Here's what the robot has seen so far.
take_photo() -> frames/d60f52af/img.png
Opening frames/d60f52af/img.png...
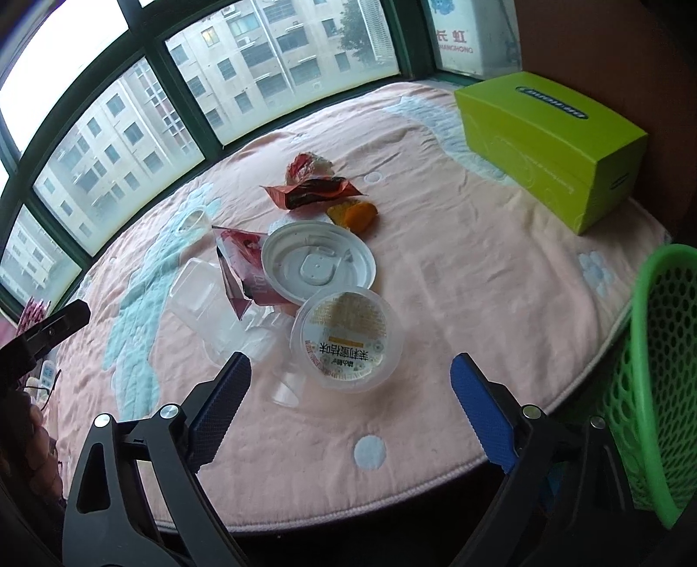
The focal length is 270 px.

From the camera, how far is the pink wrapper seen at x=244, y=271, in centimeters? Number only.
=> 20.6
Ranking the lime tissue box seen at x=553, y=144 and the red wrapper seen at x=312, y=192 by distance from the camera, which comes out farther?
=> red wrapper
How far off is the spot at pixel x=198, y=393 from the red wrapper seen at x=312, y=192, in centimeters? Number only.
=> 23.3
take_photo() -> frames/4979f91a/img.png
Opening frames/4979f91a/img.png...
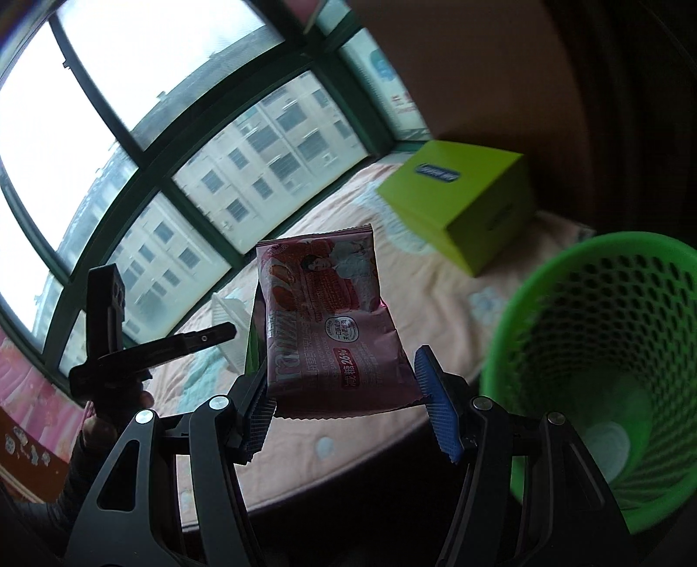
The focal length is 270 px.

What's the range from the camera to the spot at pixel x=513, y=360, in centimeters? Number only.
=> 19.9
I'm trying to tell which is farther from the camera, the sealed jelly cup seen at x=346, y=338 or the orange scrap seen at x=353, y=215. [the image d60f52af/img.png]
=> orange scrap
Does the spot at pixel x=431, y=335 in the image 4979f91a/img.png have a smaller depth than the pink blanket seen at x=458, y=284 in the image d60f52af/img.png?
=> Nope.
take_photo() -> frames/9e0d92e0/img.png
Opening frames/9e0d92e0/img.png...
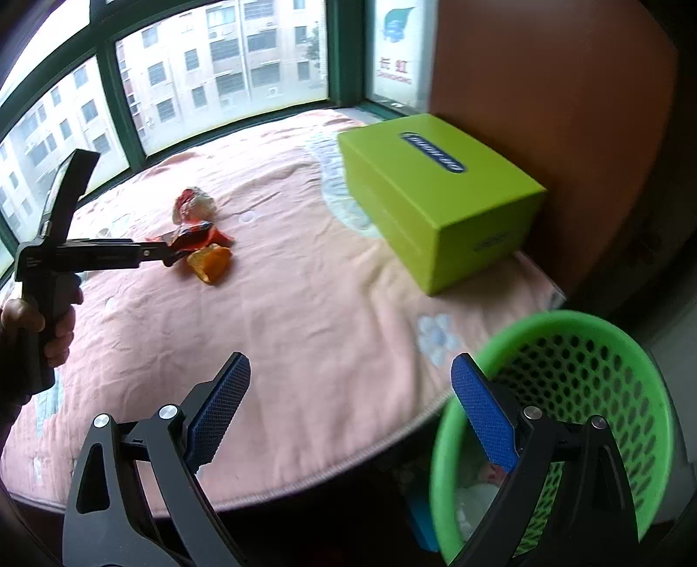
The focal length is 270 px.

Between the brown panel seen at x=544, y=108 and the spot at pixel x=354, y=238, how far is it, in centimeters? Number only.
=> 26.1
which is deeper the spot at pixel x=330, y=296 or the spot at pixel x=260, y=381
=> spot at pixel x=330, y=296
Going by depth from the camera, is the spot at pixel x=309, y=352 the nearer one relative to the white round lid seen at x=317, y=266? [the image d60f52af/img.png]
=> Yep.
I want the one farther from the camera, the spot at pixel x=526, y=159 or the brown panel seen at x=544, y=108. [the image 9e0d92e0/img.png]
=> spot at pixel x=526, y=159
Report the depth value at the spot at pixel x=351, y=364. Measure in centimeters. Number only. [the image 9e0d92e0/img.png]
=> 20.9
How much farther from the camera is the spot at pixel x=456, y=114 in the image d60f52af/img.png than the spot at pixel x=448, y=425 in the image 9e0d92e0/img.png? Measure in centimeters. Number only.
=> 24.5
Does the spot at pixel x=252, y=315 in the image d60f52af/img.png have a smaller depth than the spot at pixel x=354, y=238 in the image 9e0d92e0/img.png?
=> Yep.
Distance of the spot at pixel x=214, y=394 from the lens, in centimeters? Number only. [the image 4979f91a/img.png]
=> 45.9
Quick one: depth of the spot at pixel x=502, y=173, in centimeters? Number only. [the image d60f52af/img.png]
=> 26.8
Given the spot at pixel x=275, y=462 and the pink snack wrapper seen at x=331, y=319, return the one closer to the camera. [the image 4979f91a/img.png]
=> pink snack wrapper seen at x=331, y=319
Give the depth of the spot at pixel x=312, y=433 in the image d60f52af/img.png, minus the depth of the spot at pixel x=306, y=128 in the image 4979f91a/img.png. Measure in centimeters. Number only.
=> -60.1
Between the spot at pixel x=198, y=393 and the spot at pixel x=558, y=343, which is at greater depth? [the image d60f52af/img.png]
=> spot at pixel x=558, y=343
